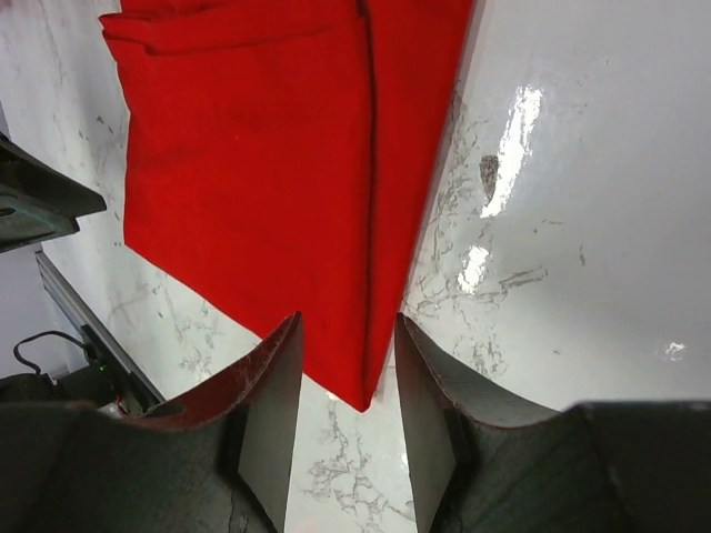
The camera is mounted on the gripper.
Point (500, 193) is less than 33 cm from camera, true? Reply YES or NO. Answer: YES
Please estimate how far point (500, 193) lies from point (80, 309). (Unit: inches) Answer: Going straight from point (500, 193) to point (80, 309) covers 26.6 in.
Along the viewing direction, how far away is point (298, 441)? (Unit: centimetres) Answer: The camera sees point (298, 441) at a depth of 31.2 cm.
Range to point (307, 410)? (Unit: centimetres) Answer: The depth of point (307, 410) is 28.9 cm.
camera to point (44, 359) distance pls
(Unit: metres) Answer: Looking through the camera, point (44, 359) is about 0.868 m away.
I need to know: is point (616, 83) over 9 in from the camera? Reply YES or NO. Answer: NO
